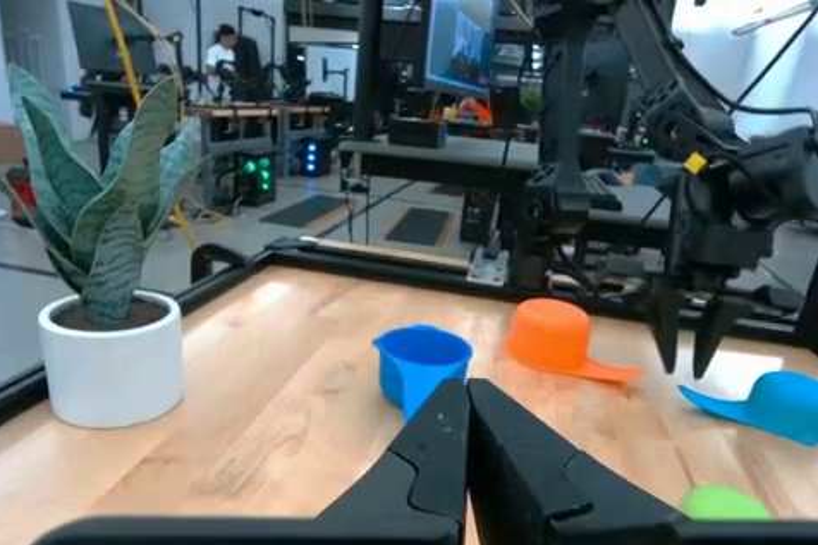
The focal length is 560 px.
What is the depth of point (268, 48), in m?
4.93
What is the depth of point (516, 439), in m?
0.08
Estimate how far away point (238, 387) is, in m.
0.48
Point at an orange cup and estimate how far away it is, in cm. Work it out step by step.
Position in the image: (550, 324)
Edge pixels: (570, 374), (582, 312)
Size in pixels = sqrt((582 - 570)^2 + (374 - 312)^2) = 63 px
Physical size ≈ 6.5 cm
Depth = focal length * physical size / size in pixels = 560 * 6.5 / 63 = 57.8 cm
